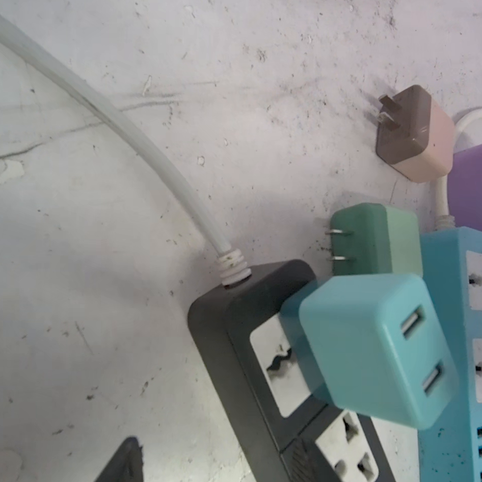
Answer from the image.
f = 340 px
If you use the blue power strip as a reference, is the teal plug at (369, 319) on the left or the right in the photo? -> left
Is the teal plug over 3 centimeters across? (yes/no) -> yes
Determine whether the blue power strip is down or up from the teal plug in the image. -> down
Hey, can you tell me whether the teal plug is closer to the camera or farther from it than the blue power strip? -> closer
